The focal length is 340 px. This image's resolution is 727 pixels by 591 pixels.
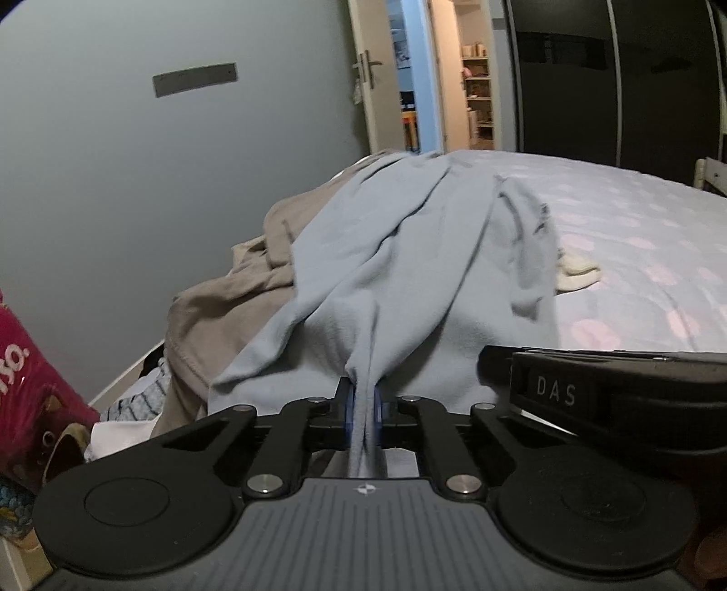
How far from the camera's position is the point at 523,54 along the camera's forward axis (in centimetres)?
174.5

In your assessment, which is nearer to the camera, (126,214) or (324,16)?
(126,214)

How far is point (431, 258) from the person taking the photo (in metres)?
0.240

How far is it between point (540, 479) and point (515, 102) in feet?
8.707

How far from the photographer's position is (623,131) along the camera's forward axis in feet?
5.408

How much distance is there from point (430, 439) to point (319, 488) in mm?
30

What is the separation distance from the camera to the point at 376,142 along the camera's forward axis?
6.412 feet

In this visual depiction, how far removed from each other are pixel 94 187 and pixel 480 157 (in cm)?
152.6

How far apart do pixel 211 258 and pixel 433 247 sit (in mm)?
1324

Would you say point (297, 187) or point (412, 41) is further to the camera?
point (412, 41)

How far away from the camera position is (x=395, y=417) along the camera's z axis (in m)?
0.098

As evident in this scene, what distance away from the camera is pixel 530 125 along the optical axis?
6.678 ft

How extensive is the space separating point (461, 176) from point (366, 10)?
2100mm

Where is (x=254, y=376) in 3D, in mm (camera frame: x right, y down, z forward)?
(-67, 45, 191)

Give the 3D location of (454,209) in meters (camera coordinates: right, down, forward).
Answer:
(0.081, -0.084, 0.296)

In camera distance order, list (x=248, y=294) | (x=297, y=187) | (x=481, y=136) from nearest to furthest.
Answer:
(x=248, y=294) → (x=297, y=187) → (x=481, y=136)

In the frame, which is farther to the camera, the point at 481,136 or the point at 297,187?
the point at 481,136

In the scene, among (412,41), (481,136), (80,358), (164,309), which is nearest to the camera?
(80,358)

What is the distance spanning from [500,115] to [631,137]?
3.362 ft

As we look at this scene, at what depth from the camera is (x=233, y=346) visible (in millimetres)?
227

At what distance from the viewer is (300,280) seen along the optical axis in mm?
232

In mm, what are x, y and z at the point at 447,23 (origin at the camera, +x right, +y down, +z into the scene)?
(966, -3332, 2949)

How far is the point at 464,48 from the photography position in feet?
12.355
